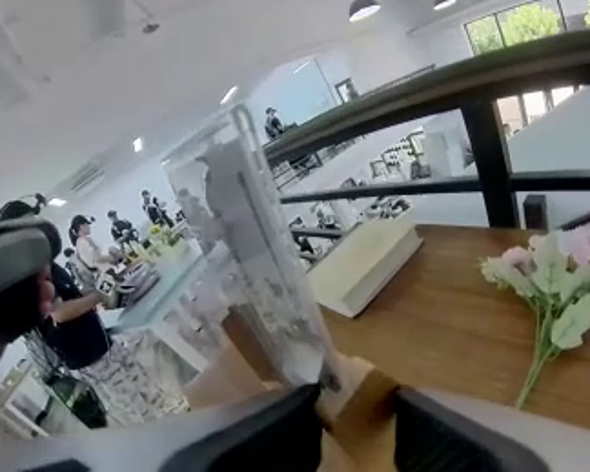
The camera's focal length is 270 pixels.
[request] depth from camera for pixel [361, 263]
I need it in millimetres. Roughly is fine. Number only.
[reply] 483
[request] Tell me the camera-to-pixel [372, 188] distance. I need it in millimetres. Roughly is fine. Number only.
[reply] 748
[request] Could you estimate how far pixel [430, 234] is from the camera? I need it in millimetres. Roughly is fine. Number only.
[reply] 516
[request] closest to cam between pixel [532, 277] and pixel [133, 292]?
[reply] pixel [532, 277]
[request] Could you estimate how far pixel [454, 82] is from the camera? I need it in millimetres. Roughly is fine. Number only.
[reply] 375
